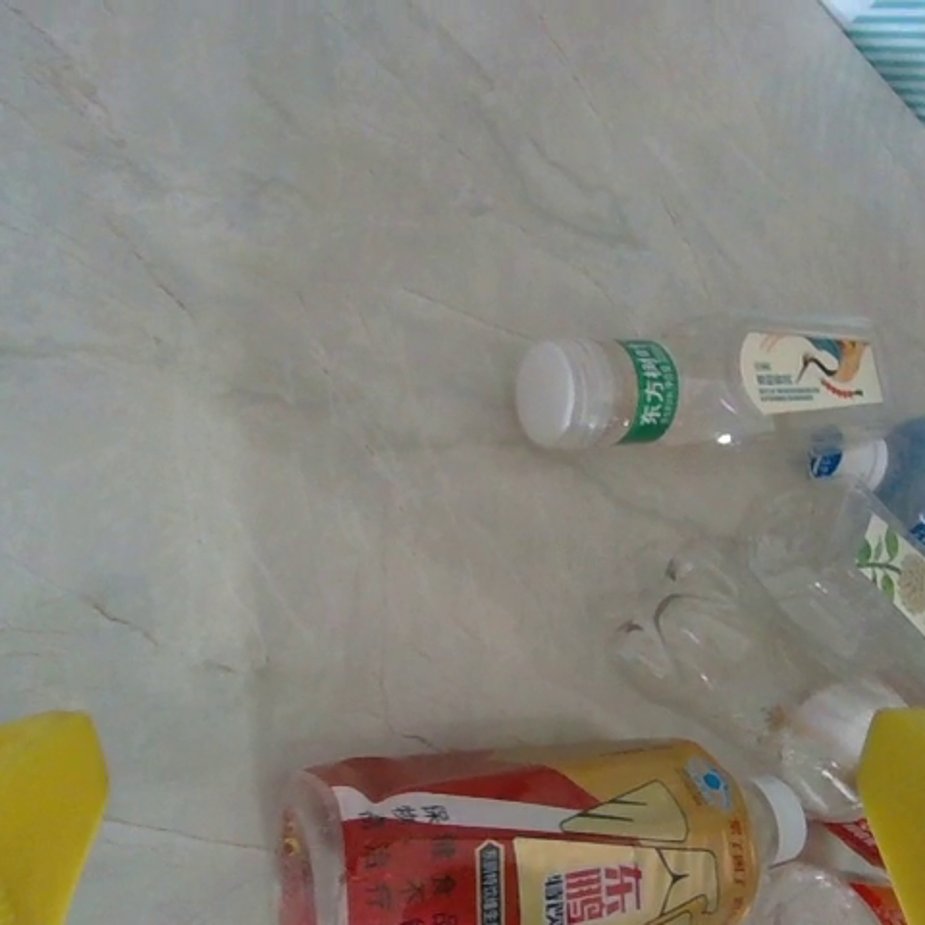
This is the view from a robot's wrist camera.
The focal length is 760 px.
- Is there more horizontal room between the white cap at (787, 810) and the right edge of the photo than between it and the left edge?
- no
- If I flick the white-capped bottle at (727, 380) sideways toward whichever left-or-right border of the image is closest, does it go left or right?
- right
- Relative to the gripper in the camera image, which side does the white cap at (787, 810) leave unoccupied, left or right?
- left
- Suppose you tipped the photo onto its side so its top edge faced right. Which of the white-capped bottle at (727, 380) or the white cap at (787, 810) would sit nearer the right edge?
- the white-capped bottle
